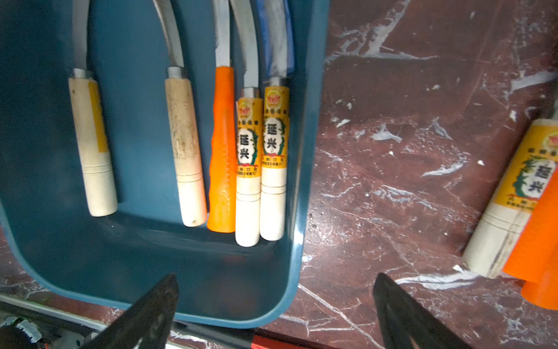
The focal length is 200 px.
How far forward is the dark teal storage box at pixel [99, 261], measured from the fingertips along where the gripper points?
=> roughly 75 mm
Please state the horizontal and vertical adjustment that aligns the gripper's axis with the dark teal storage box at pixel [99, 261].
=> left 179 mm, down 76 mm
